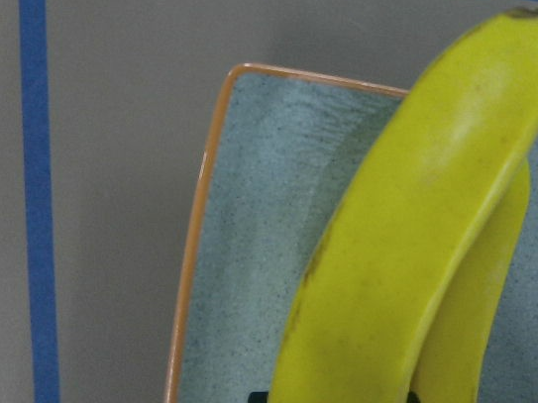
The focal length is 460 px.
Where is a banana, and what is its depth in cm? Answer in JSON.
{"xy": [429, 184], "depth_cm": 12.2}
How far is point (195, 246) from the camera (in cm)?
17.1
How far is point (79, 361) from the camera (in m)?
0.212
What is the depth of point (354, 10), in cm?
25.5
